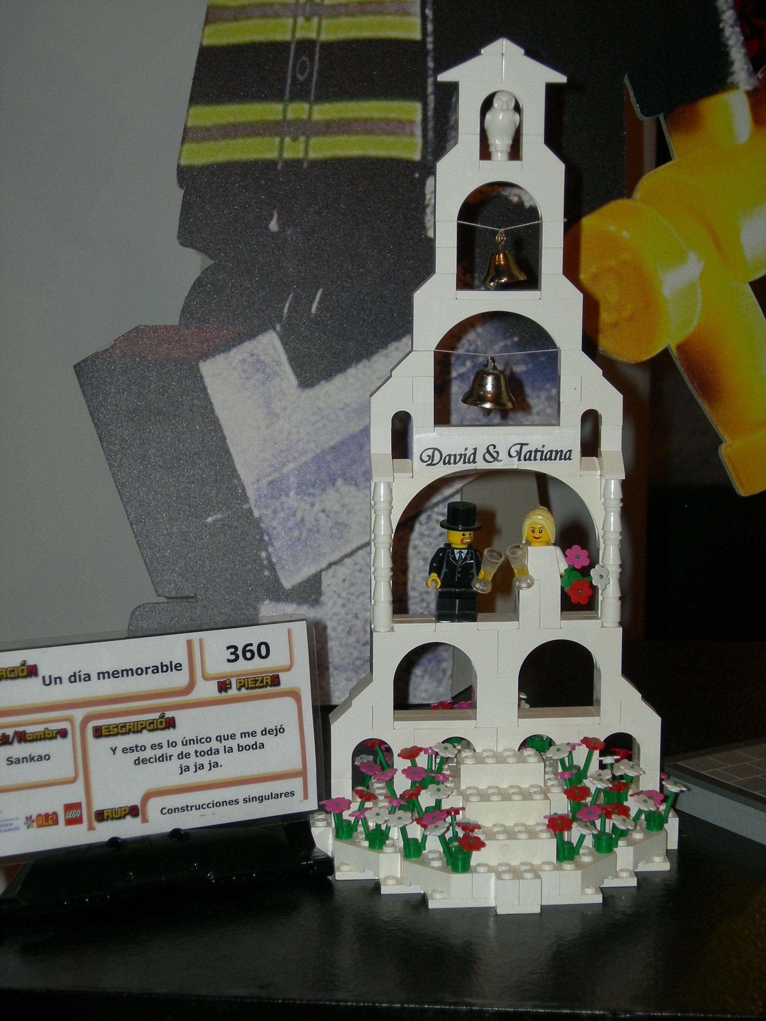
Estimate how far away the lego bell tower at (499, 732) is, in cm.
83.0
